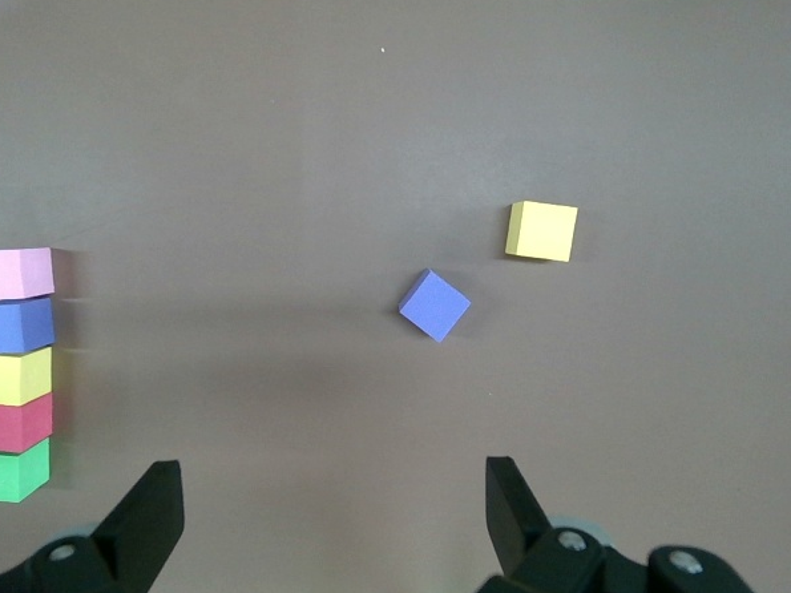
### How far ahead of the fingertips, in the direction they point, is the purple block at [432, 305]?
roughly 43.0 centimeters

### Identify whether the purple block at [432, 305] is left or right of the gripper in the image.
right

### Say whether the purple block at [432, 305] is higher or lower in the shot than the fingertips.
higher

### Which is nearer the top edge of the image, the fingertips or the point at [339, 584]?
the fingertips

